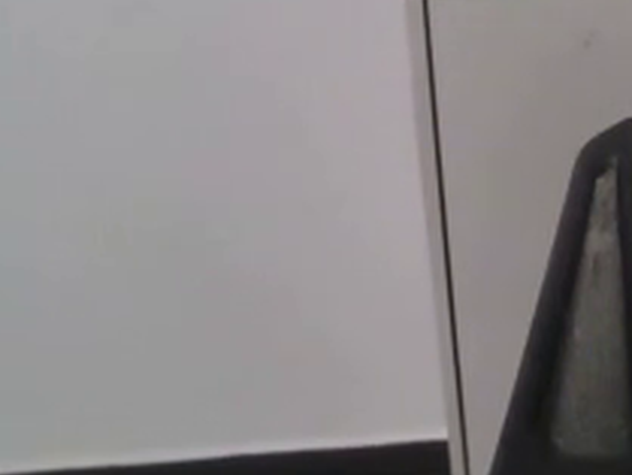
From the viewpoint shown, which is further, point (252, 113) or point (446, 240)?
point (252, 113)

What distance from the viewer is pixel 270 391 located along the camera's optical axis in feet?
4.206

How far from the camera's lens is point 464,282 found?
0.705 meters

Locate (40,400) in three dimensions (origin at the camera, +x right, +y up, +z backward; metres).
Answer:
(-0.316, -0.194, -1.317)

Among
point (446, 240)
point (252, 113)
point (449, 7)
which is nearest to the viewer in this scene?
point (449, 7)

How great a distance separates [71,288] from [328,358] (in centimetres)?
29.6

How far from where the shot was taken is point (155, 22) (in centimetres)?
97.7

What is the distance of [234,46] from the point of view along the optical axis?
0.983 m

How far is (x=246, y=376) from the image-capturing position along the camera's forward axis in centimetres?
126.8

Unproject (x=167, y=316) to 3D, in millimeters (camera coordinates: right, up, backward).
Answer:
(-160, -88, -1214)

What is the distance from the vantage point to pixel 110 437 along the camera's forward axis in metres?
1.351

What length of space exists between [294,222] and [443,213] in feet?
1.524

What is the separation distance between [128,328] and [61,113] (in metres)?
0.288

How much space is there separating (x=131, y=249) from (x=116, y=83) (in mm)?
208

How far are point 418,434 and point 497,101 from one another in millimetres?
786

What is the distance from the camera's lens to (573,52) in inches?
23.04

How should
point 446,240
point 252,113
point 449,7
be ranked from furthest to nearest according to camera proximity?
point 252,113
point 446,240
point 449,7

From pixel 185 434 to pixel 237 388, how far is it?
0.107 meters

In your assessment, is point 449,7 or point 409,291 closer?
point 449,7

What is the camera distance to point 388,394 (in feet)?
4.185

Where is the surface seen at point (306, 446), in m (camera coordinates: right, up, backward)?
(-0.005, -0.269, -1.342)

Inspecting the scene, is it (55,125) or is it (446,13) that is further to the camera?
(55,125)

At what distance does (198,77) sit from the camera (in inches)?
39.66
